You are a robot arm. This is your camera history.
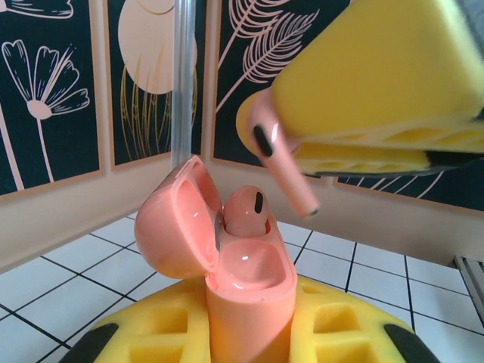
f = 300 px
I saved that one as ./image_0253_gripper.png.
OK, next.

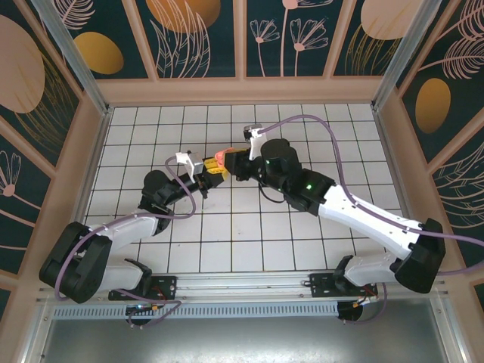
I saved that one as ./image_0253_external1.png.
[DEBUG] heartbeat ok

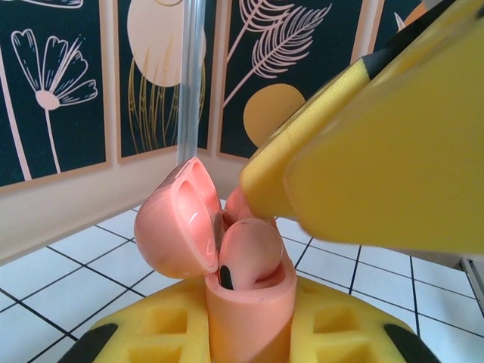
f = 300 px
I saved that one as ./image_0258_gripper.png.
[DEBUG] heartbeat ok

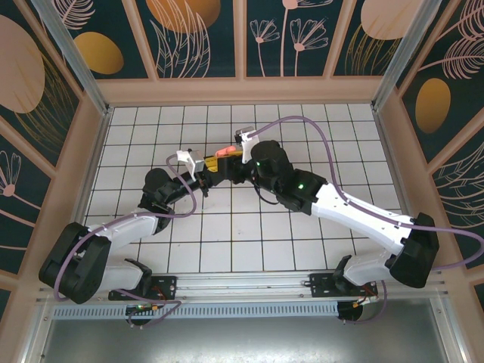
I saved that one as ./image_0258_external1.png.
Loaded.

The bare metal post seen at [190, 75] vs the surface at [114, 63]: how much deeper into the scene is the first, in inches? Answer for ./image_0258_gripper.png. My estimate is 7.8 inches.
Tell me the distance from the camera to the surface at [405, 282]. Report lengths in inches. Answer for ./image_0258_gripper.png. 21.2 inches or so.
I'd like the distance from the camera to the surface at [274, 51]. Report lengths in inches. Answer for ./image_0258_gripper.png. Approximately 28.5 inches.
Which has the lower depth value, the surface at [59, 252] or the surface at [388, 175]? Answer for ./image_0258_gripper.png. The surface at [388, 175], by the look of it.
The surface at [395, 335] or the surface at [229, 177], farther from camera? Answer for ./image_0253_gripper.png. Farther: the surface at [229, 177]
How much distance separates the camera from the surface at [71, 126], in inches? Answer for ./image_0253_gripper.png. It's about 22.7 inches away.
